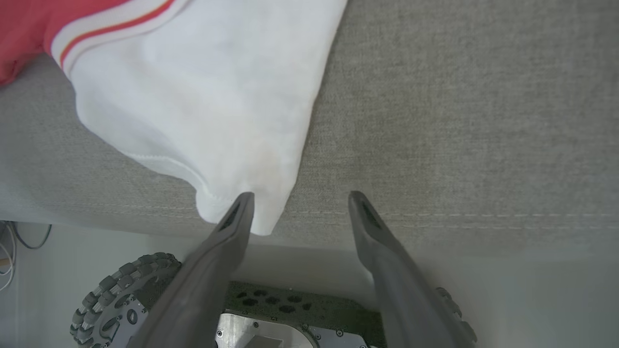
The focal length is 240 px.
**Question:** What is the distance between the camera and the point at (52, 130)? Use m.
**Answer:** Approx. 0.142 m

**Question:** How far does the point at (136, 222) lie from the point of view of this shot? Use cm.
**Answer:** Approx. 17.0 cm

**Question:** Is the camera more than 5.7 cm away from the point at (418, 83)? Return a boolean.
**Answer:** True

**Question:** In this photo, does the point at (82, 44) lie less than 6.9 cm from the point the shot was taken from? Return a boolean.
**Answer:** False

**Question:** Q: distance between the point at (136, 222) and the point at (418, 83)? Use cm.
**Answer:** Approx. 19.8 cm

